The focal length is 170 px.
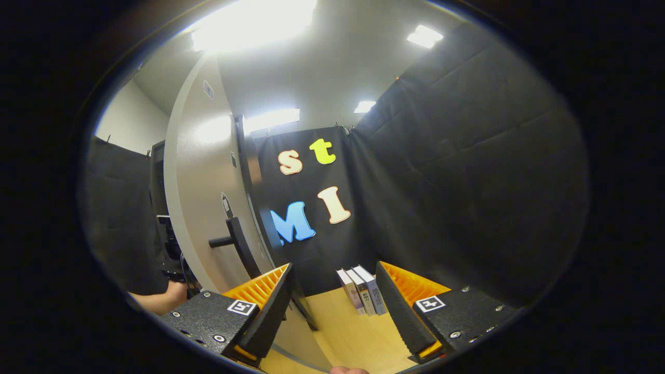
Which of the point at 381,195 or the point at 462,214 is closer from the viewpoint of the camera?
the point at 462,214

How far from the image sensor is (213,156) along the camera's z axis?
0.674 feet

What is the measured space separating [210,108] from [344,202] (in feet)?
3.542

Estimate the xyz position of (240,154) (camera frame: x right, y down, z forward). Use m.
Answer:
(-0.287, -0.130, 0.444)

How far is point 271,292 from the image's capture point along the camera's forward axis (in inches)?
3.47

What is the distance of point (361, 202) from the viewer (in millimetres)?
1205

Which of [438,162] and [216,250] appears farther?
[438,162]

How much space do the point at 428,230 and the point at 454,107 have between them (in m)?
0.782

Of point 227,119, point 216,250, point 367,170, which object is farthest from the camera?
point 367,170

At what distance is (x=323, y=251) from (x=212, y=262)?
0.953 m

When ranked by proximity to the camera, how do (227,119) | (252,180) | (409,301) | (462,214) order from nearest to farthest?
(409,301) < (227,119) < (252,180) < (462,214)

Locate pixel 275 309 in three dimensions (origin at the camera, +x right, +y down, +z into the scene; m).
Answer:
(-0.037, 0.087, 0.075)

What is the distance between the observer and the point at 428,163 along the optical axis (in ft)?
2.521

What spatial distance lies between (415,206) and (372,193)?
13.96 inches

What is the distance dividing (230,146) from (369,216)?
3.297ft

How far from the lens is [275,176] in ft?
3.913

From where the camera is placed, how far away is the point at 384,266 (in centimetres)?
12.9

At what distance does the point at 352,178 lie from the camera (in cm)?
132.6

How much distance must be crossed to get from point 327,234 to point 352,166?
0.669m

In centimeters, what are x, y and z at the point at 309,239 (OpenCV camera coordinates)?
(-14.8, 35.1, 100.0)

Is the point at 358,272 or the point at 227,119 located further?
the point at 358,272

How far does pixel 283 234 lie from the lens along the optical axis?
972 mm

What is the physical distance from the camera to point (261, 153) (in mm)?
1291
